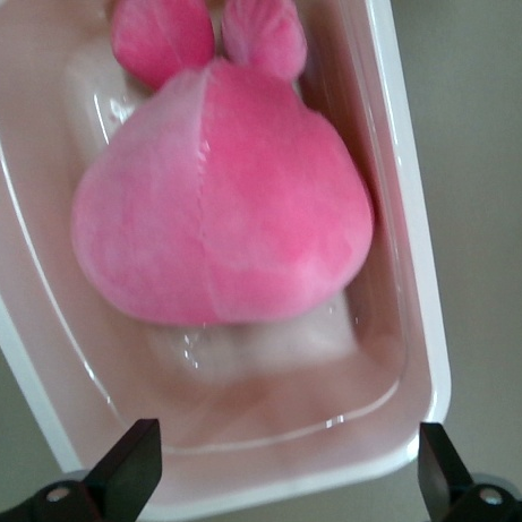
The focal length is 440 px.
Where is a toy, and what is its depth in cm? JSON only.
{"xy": [219, 204], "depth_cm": 22.2}
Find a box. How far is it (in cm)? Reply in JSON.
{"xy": [412, 282], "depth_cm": 25.0}
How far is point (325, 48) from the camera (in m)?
0.32
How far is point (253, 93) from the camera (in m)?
0.23
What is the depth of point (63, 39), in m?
0.29
